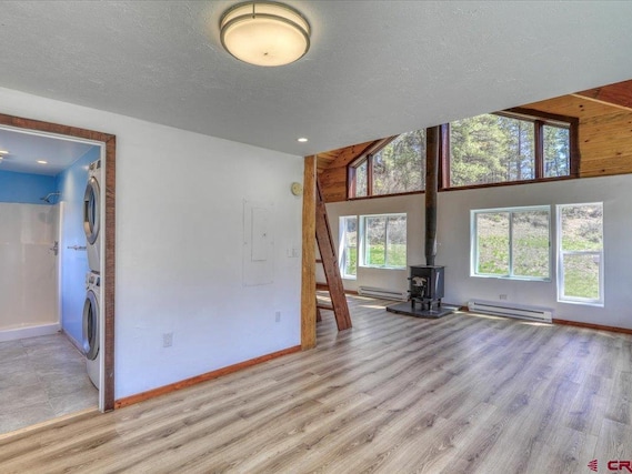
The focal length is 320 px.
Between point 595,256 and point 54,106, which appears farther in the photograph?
point 595,256

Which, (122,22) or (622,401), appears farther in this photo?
(622,401)

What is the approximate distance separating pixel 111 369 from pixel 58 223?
2.96 meters

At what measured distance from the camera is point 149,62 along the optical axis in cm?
174

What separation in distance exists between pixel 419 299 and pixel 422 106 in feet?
14.4

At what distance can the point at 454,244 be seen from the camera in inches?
255

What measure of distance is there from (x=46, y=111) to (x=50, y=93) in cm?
15

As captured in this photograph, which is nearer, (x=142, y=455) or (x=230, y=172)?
(x=142, y=455)

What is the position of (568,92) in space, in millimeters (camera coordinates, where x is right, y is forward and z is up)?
(1626, 2159, 934)

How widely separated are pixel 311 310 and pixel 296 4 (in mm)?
3308

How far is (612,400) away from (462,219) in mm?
4007

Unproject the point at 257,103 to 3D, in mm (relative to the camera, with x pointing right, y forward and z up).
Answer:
(-431, 2317, 966)

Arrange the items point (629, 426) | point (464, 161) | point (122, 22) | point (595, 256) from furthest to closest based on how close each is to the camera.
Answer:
point (464, 161) → point (595, 256) → point (629, 426) → point (122, 22)

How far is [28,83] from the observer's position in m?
1.96

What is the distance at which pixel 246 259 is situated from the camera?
3397mm

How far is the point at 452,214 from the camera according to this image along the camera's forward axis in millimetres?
6506

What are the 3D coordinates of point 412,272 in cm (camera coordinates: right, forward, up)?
(185, 628, -68)

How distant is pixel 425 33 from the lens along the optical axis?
1534 mm

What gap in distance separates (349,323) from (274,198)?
2456 mm

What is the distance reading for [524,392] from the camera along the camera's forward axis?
2.91m

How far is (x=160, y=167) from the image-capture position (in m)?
2.74

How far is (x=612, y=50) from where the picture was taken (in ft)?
5.55

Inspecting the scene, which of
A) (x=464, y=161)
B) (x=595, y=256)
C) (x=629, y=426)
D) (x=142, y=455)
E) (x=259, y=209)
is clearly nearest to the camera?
(x=142, y=455)
